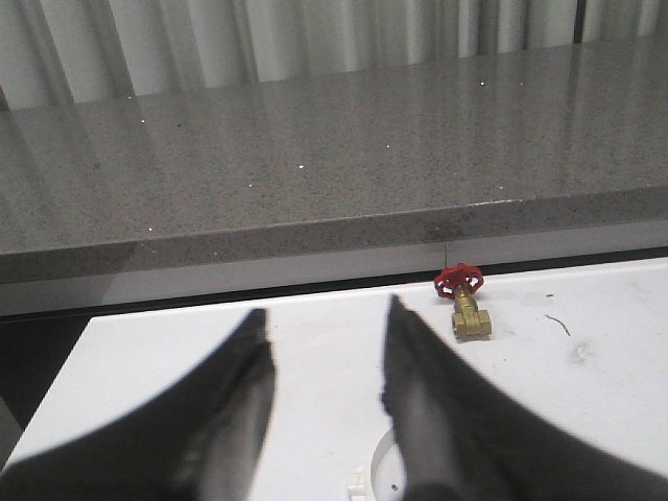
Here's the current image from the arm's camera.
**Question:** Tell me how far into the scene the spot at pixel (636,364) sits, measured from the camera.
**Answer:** About 452 mm from the camera.

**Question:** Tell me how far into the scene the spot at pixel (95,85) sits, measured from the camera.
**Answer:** About 1114 mm from the camera.

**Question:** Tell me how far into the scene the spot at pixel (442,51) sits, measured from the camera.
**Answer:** About 1100 mm from the camera.

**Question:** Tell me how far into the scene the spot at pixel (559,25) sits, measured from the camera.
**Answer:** About 1058 mm from the camera.

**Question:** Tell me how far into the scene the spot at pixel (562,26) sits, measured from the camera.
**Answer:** About 1058 mm from the camera.

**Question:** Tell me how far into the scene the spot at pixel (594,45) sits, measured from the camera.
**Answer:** About 1039 mm from the camera.

